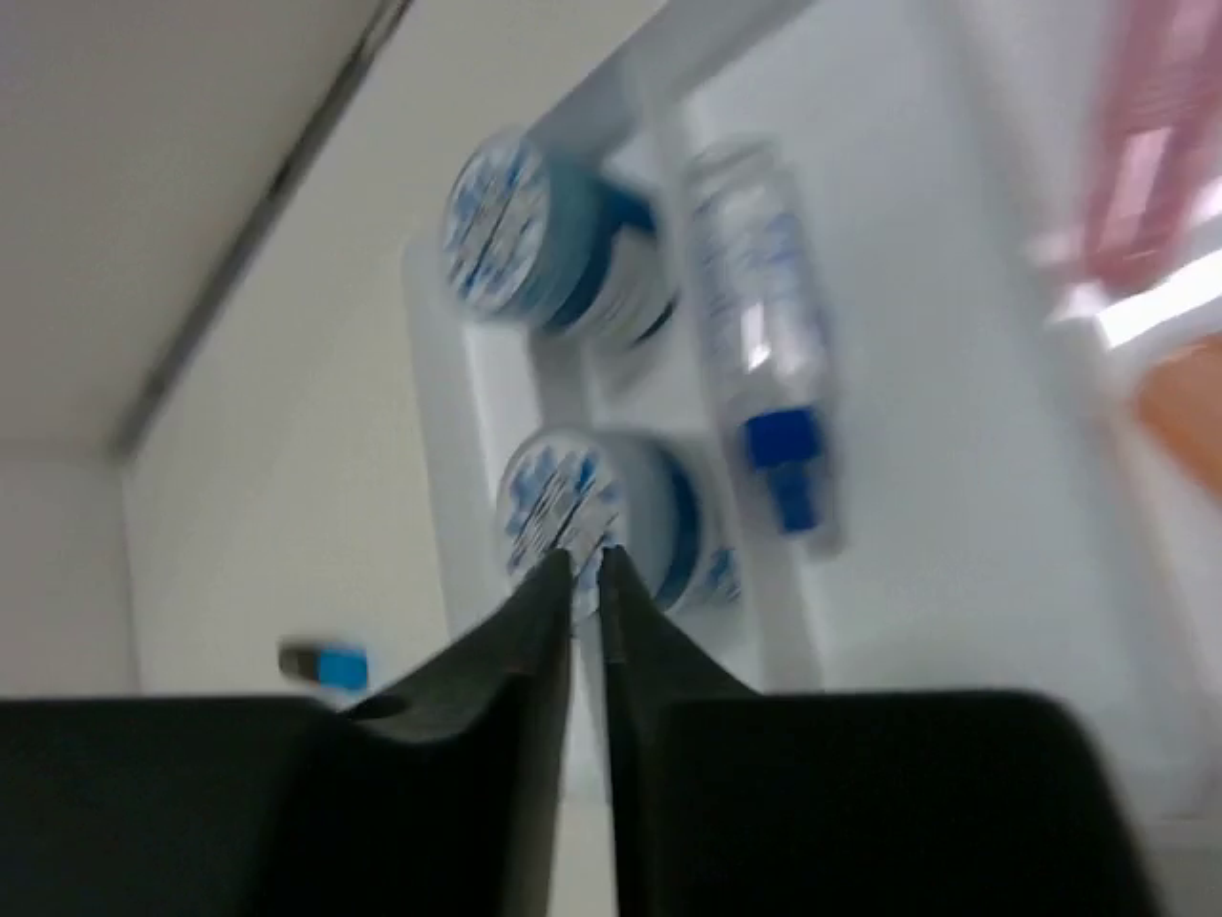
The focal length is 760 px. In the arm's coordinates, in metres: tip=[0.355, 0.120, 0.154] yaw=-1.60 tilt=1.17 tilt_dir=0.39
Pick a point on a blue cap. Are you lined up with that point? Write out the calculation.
Blue cap: at (783, 438)
Going straight down, the gripper lands at: (866, 556)
Gap right in the picture ≈ -0.016 m
Gap up in the picture ≈ 0.037 m
Picture right, in the arm's axes = (cos(yaw), sin(yaw)) = (cos(-1.60), sin(-1.60)) = (-0.029, -1.000)
Picture up, in the arm's axes = (-sin(yaw), cos(yaw)) = (1.000, -0.029)
Move = gap right × picture right + gap up × picture up = -0.016 × (-0.029, -1.000) + 0.037 × (1.000, -0.029) = (0.037, 0.015) m
New position = tip + move = (0.355, 0.120) + (0.037, 0.015) = (0.392, 0.135) m
Length of the move = √(0.037² + 0.015²) = 0.040 m
Lined up (within 0.02 m)? 0.040 ≥ 0.02, so no
